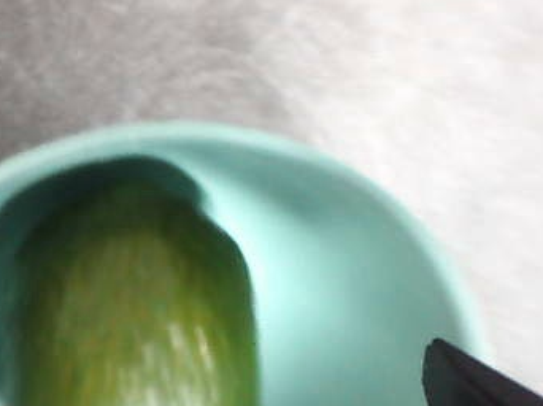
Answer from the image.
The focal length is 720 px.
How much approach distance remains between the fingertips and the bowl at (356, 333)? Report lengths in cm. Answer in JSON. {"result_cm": 3.7}
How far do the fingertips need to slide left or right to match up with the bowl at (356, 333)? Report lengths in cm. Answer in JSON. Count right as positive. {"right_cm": 3.9}
